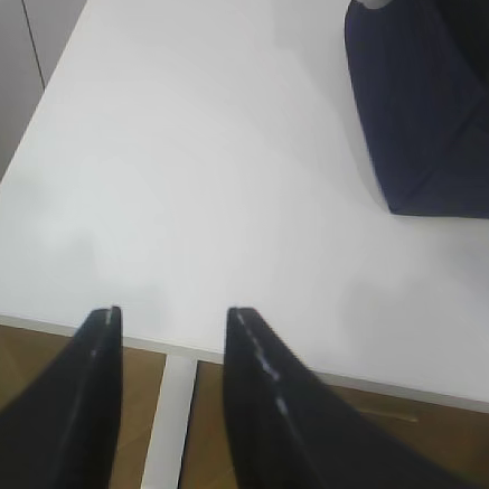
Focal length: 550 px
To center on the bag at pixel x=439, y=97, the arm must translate right.
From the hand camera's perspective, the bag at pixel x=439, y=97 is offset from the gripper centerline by 18 millimetres up.
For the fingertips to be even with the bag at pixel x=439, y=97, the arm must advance 216 millimetres.
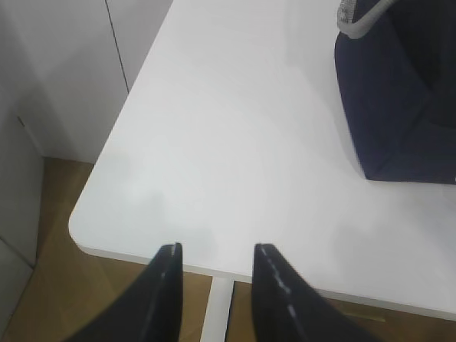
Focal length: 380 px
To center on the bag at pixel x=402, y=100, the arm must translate right.
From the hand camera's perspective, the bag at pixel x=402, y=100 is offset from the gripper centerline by 19 millimetres up.
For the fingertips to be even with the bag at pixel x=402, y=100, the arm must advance 212 millimetres.
